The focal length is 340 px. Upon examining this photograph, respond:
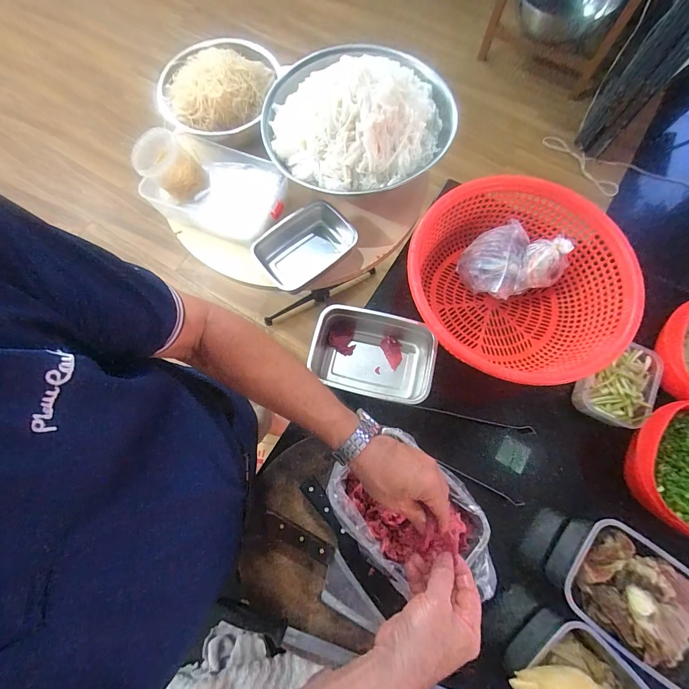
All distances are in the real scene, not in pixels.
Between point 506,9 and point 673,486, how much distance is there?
189.6 cm

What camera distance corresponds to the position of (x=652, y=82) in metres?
1.17

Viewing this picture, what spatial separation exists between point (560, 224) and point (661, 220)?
1351mm

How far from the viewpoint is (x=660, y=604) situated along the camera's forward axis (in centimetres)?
46.9

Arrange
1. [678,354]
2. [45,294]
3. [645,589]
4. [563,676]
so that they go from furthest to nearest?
[678,354] > [645,589] > [563,676] > [45,294]

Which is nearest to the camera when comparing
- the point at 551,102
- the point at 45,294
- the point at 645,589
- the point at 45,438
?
the point at 45,438

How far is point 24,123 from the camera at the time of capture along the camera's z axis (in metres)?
1.50

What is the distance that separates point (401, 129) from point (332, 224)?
205mm

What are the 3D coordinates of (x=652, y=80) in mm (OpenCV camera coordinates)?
(1064, -912, 1168)

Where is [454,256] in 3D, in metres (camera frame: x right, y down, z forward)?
(0.230, -0.185, 0.711)

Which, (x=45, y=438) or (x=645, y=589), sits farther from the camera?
(x=645, y=589)

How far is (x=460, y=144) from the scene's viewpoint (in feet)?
4.93

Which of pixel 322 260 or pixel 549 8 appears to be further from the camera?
pixel 549 8

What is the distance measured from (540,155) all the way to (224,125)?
1.46 meters

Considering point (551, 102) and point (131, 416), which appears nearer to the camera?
point (131, 416)

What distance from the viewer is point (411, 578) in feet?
1.28

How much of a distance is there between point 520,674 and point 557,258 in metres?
0.62

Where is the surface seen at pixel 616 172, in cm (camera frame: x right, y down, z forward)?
(113.0, -71.5, 140.4)

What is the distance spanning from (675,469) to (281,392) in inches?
25.54

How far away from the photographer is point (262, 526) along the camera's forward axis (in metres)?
0.55

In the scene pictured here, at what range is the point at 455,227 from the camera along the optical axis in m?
0.68

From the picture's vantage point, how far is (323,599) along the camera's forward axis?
0.52 meters

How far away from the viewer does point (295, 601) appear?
531mm
